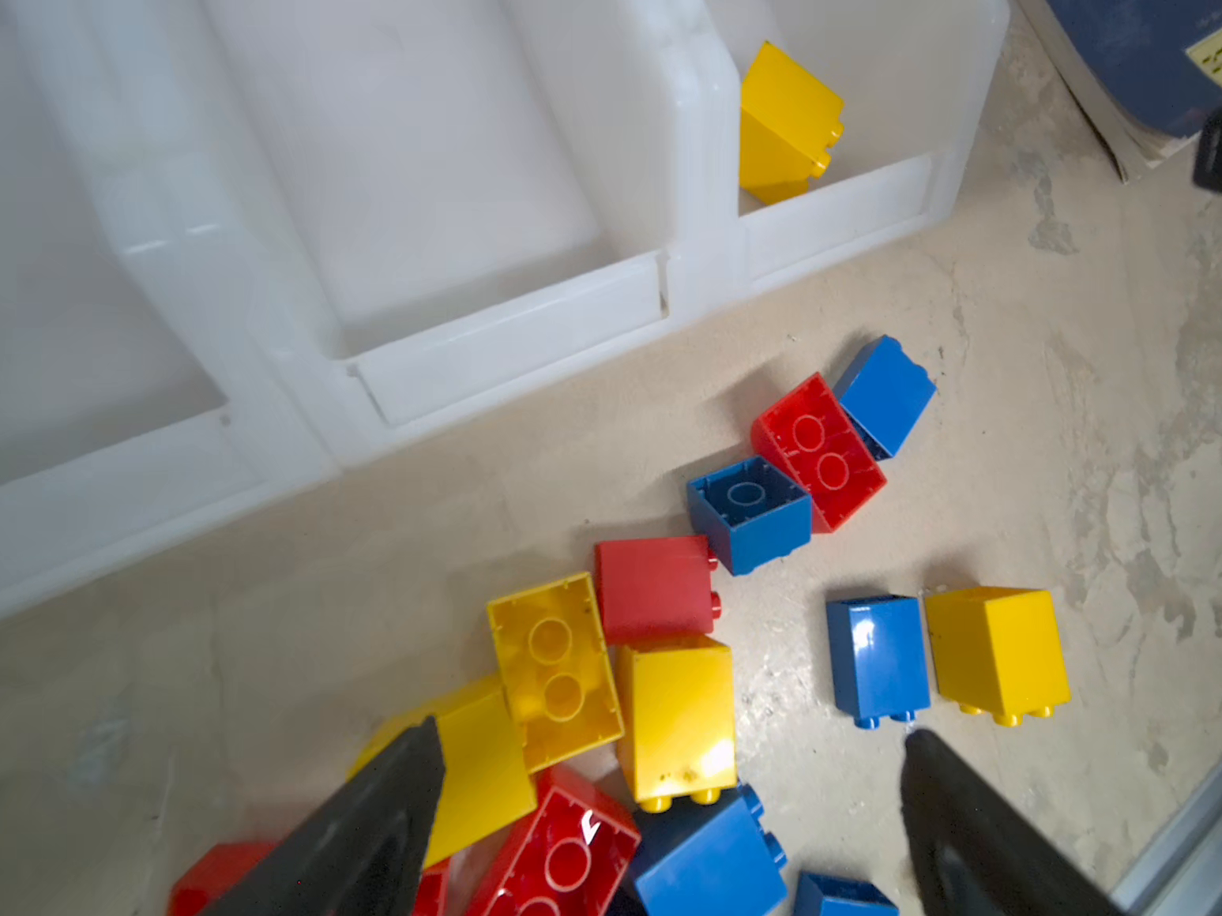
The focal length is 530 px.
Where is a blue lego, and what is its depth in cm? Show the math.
Position in the image: (875, 629)
Endpoints: (832, 667), (925, 656)
Size in pixels = sqrt((925 - 832)**2 + (667 - 656)**2) = 94 px
Physical size ~ 3.5 cm
Depth = focal length * physical size / size in pixels = 530 * 3.5 / 94 = 19.7 cm
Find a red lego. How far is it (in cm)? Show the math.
Position in the image: (806, 439)
Endpoints: (779, 401), (858, 508)
Size in pixels = sqrt((858 - 779)**2 + (508 - 401)**2) = 133 px
Physical size ~ 4.8 cm
Depth = focal length * physical size / size in pixels = 530 * 4.8 / 133 = 19.1 cm
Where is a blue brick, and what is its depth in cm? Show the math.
Position in the image: (885, 389)
Endpoints: (851, 362), (912, 427)
Size in pixels = sqrt((912 - 851)**2 + (427 - 362)**2) = 89 px
Physical size ~ 3.5 cm
Depth = focal length * physical size / size in pixels = 530 * 3.5 / 89 = 20.8 cm
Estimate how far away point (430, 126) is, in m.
0.19
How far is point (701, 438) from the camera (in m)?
0.21
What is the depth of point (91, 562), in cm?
12.7
